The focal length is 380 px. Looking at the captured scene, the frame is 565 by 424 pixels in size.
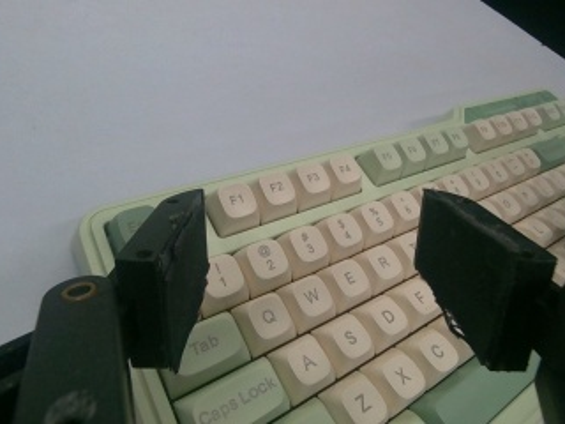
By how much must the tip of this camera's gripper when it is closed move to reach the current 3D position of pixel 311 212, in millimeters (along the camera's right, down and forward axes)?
(5, -2, 56)

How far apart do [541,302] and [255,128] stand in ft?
0.64

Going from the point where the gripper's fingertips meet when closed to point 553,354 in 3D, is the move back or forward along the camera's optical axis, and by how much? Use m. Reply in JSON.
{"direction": "back", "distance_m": 0.046}

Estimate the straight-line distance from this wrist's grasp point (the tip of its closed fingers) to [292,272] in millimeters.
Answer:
41

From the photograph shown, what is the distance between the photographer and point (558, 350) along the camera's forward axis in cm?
6.4

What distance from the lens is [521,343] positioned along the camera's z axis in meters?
0.07

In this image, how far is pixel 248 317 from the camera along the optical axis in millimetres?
128

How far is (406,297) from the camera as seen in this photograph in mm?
152

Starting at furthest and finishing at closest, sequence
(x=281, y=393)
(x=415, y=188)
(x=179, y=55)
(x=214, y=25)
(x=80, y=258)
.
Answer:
(x=214, y=25) → (x=179, y=55) → (x=415, y=188) → (x=80, y=258) → (x=281, y=393)

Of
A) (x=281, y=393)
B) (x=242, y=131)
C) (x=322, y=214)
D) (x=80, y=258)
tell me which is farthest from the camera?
(x=242, y=131)

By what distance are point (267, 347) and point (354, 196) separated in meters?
0.08

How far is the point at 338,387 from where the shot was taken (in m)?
0.12

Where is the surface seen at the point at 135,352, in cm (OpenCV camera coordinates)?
(-2.8, 2.7, 7.3)

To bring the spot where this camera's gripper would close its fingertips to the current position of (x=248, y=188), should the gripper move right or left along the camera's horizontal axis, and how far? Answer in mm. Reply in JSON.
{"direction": "left", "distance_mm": 21}

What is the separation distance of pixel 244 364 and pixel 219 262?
0.114 feet

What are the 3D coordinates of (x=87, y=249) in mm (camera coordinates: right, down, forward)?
(-68, 13, 131)

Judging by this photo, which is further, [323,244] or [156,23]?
[156,23]

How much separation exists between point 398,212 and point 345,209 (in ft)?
0.08

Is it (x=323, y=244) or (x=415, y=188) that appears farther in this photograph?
(x=415, y=188)

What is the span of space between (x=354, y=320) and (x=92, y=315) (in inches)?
3.91

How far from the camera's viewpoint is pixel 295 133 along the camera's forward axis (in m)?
0.25

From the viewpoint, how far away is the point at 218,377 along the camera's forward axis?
12.0cm

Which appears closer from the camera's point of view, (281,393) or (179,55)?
(281,393)

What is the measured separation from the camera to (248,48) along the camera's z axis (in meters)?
0.30

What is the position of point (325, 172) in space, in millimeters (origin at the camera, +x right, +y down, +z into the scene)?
(19, -18, 172)

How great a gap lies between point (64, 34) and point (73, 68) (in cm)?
3.8

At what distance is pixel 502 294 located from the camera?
0.07 m
